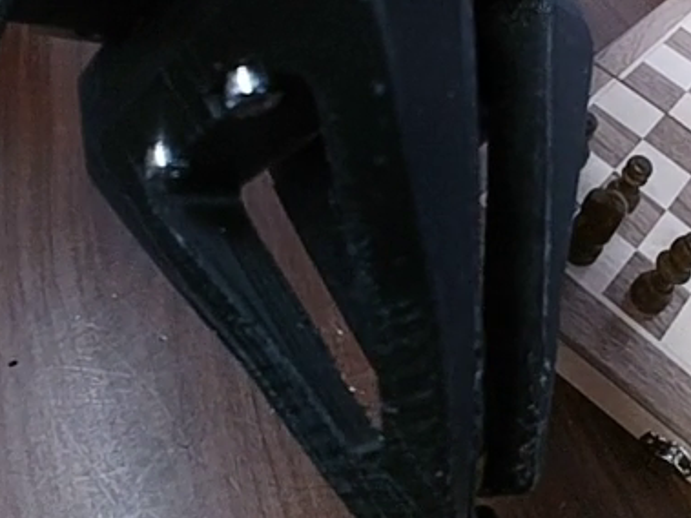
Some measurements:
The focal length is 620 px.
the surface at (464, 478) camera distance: 3 inches
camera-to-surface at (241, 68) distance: 3 inches
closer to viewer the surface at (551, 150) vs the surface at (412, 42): The surface at (412, 42)
